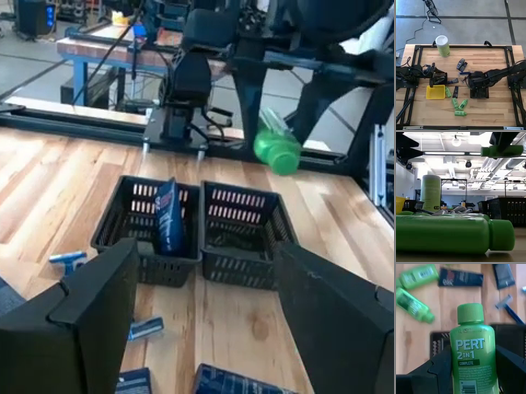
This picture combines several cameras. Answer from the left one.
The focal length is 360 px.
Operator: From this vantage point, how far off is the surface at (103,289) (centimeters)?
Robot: 7.2cm
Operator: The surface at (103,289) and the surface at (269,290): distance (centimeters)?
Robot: 35.8cm
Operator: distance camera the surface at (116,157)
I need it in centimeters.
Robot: 63.7cm
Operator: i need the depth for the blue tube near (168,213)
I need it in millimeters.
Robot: 429mm
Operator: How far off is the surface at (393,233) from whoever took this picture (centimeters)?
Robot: 56.0cm
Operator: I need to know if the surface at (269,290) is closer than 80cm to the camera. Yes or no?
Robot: yes
